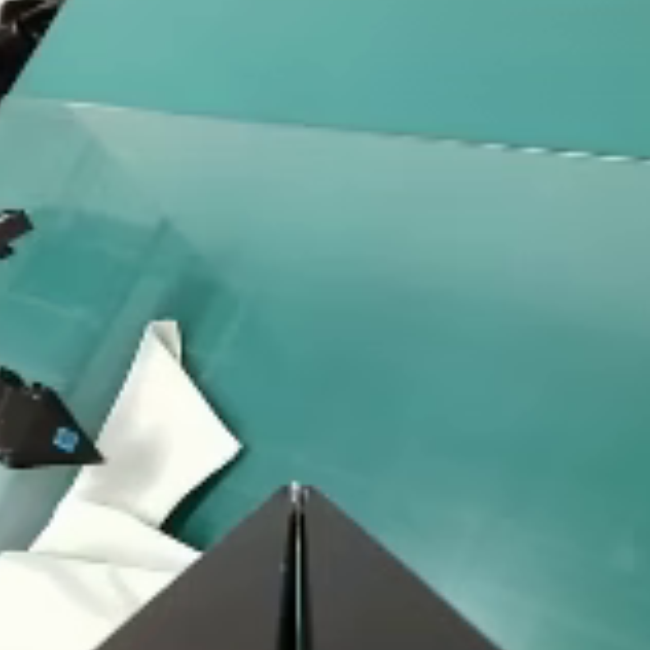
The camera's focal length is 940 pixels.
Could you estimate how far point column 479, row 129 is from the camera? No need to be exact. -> 76 centimeters
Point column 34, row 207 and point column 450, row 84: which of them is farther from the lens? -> point column 34, row 207
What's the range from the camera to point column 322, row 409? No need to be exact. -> 69 centimeters
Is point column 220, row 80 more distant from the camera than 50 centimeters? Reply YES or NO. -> YES
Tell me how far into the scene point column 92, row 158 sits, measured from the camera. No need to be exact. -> 94 centimeters
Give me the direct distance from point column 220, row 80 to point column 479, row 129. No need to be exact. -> 28 centimeters
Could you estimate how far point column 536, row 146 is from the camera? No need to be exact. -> 74 centimeters
